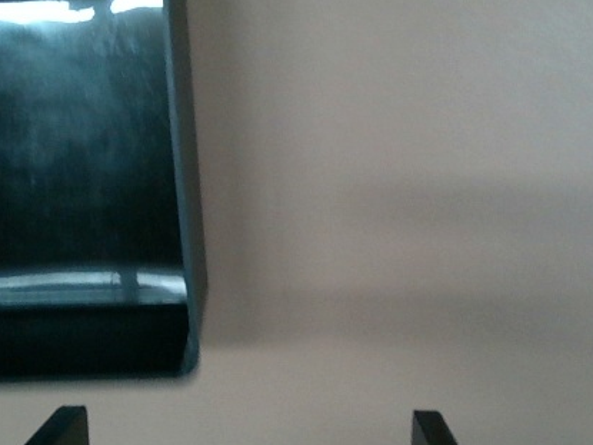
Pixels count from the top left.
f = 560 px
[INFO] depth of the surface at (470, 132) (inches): 15
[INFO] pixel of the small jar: Can't see any small jar.
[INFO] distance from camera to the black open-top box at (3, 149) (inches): 15
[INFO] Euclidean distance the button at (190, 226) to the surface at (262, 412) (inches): Not in frame.
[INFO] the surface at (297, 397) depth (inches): 17
